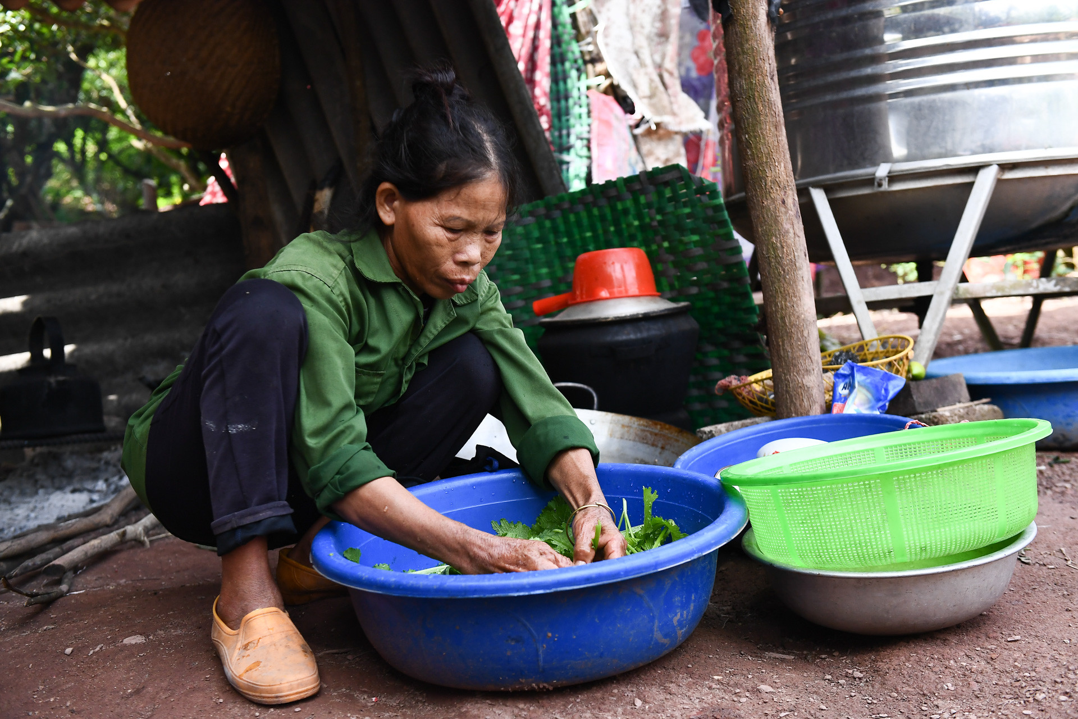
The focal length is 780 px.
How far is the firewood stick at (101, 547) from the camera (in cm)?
229.5
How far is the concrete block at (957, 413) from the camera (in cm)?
227.9
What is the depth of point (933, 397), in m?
2.34
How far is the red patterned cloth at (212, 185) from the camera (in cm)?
534.8
